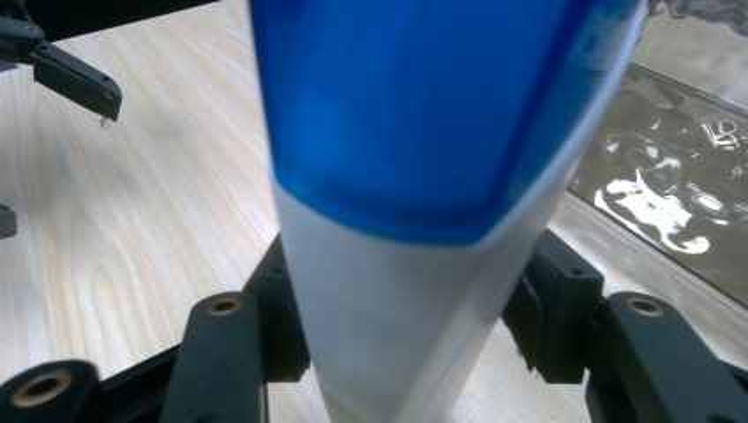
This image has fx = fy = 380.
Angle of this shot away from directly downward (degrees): 41
